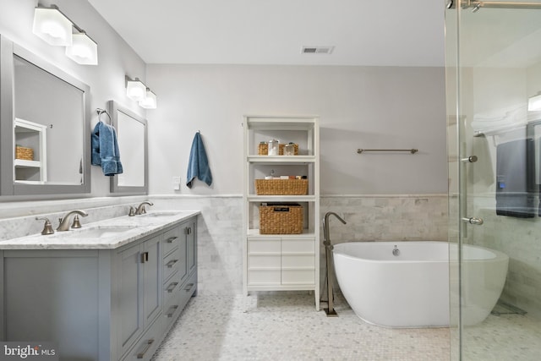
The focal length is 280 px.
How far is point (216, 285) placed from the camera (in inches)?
116

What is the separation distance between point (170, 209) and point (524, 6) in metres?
2.95

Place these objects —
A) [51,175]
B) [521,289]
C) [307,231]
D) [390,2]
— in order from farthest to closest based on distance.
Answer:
[307,231] → [390,2] → [51,175] → [521,289]

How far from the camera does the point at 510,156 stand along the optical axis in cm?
112

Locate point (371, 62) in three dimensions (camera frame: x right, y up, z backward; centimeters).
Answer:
(107, 125, -293)

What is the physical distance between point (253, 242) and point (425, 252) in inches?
71.6

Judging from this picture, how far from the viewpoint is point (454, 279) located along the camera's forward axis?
1232mm

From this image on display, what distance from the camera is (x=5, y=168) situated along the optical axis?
135 centimetres

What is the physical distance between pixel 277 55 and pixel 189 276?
2318 mm

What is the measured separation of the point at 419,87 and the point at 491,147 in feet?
7.28

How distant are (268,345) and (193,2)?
2.53 metres

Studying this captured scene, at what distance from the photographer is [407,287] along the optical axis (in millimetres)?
2172

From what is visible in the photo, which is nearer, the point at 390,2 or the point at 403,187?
the point at 390,2

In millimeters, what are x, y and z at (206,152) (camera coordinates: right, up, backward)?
(-680, 297, -2951)

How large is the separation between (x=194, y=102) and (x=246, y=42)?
0.85 m

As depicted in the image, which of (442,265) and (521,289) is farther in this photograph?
(442,265)

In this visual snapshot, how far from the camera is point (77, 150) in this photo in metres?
1.87

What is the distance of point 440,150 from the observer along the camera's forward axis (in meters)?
3.05

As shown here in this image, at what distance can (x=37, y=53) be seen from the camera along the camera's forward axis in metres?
1.57

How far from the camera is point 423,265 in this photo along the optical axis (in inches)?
85.6

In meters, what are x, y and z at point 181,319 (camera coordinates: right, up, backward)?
(-0.77, -1.19, -2.38)

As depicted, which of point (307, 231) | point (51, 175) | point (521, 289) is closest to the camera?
point (521, 289)

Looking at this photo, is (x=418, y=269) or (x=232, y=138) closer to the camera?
(x=418, y=269)
